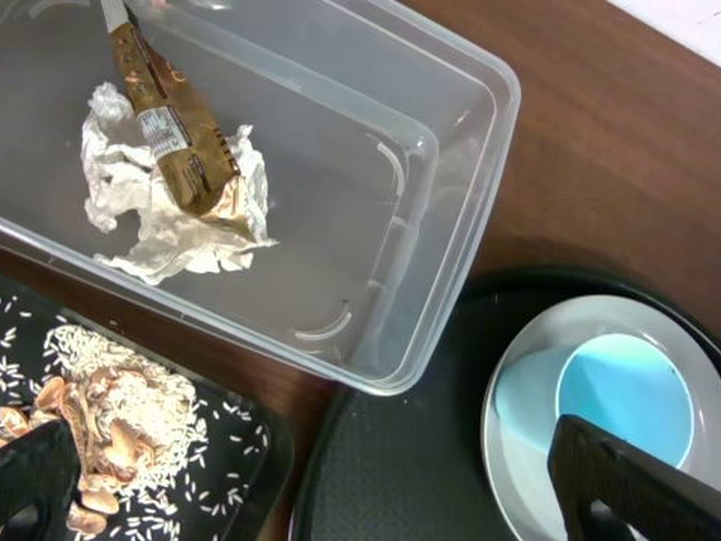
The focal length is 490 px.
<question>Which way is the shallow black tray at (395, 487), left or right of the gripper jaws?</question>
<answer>The answer is right.</answer>
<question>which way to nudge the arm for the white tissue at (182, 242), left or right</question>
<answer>Hmm, left.</answer>
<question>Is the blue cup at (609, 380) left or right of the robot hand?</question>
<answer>Right for the blue cup at (609, 380).</answer>
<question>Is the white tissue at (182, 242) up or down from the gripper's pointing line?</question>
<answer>In the gripper's frame, pointing straight at the white tissue at (182, 242) requires the gripper to move down.</answer>
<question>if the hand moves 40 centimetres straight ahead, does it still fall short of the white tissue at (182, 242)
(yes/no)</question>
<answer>no</answer>
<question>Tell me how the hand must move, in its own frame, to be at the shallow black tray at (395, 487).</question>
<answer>Shift 4.9 centimetres right, 18.5 centimetres down and 14.5 centimetres forward.</answer>
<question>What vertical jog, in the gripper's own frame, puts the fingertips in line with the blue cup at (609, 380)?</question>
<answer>The up/down move of the end effector in its own frame that lines it up with the blue cup at (609, 380) is 11.1 centimetres down.</answer>
